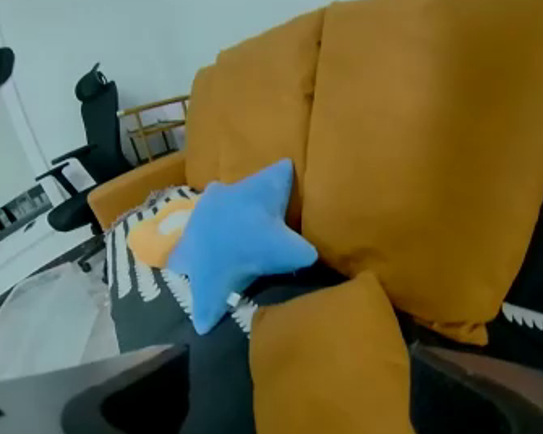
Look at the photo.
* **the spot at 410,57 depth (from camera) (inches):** 9.6
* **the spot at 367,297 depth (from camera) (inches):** 9.3
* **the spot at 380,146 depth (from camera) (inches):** 11.6
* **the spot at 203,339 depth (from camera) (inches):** 14.9
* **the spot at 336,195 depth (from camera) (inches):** 14.6
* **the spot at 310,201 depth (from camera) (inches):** 17.0
